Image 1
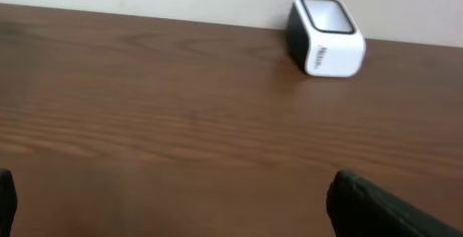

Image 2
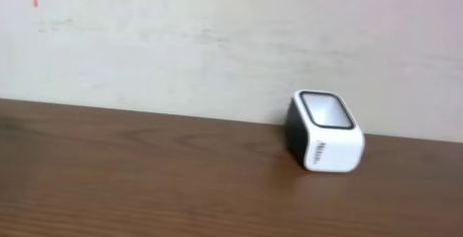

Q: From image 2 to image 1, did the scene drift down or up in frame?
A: up
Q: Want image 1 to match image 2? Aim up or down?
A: up
